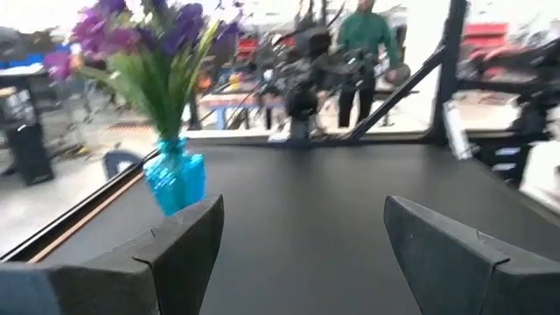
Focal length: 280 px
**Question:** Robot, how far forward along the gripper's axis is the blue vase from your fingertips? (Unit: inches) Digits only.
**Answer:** 11.2

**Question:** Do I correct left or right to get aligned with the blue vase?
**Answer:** left

